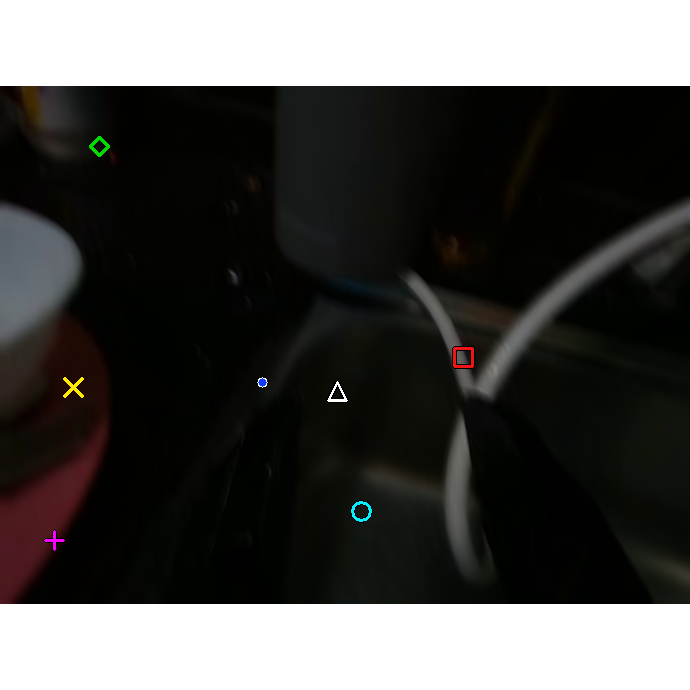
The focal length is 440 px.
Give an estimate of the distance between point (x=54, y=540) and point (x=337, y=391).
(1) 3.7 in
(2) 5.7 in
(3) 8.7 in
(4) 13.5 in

(3) 8.7 in

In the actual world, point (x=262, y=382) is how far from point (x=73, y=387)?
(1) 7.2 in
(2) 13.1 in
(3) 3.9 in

(3) 3.9 in

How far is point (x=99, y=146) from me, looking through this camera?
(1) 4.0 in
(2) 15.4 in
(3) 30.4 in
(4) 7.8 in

(2) 15.4 in

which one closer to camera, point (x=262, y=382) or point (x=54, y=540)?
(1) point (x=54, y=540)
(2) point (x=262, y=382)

(1) point (x=54, y=540)

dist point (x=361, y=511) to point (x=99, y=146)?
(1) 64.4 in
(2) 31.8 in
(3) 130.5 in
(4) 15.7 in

(4) 15.7 in

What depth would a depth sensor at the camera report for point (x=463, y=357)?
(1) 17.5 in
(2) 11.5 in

(2) 11.5 in

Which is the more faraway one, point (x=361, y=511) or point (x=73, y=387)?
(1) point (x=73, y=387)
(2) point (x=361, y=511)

(2) point (x=361, y=511)

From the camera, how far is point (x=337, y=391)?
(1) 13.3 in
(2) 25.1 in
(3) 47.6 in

(1) 13.3 in

